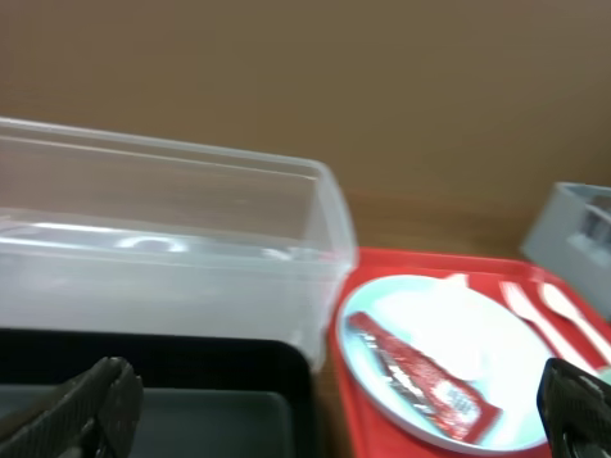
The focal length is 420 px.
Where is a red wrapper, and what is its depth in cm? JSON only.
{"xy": [462, 416], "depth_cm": 29.5}
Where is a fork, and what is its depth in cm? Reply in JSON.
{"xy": [523, 308], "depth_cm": 43.3}
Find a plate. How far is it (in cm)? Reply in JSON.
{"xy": [508, 352], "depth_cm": 37.0}
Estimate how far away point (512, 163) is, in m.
0.684
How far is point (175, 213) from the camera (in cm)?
41.2
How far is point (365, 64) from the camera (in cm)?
56.1
